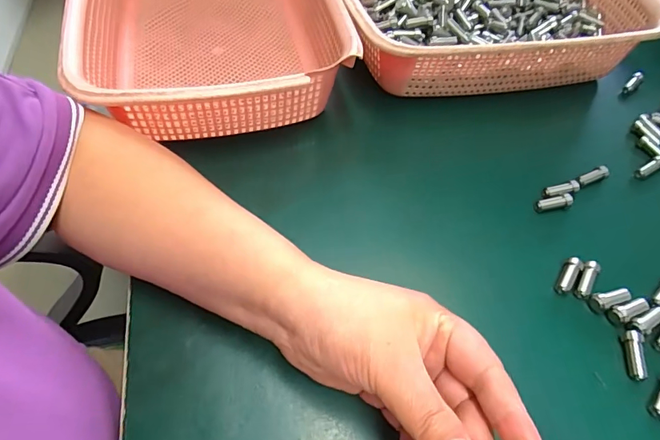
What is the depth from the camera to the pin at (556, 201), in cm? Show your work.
Opposite edges: (534, 207), (573, 199)
True span across the line of sight: about 3.0 cm
Span in pixels = sqrt((573 - 534)^2 + (207 - 199)^2) = 40 px
Focal length: about 430 px
Distance = focal length * true span / span in pixels = 430 * 3.0 / 40 = 32.2 cm
